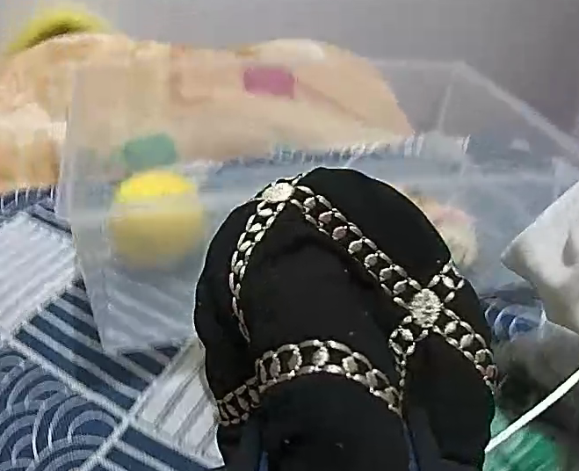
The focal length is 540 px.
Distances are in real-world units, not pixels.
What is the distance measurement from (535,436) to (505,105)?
21.7 centimetres

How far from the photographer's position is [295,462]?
3.50 inches

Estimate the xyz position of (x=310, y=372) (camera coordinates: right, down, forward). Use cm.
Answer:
(0.4, 2.5, 9.8)

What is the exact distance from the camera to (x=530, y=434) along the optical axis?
16.5 centimetres

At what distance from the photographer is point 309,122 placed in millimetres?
370

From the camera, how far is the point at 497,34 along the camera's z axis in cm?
185.3

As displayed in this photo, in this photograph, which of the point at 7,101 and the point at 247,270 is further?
the point at 7,101

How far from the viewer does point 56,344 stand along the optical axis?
8.77 inches

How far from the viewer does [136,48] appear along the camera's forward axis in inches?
30.57

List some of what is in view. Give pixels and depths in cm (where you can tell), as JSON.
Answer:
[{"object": "clear plastic bin", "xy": [305, 160]}, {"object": "yellow ball", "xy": [155, 226], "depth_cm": 18.9}]

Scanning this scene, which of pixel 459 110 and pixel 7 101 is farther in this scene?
pixel 7 101

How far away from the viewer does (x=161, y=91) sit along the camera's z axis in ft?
1.041

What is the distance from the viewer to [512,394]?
20.9 cm

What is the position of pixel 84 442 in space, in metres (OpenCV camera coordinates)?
(-0.080, 0.077, 0.185)

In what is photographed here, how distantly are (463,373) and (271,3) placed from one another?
5.261ft

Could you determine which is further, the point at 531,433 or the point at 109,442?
the point at 109,442

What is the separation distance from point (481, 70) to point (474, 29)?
18.0cm

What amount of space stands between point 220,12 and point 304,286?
1.564 m
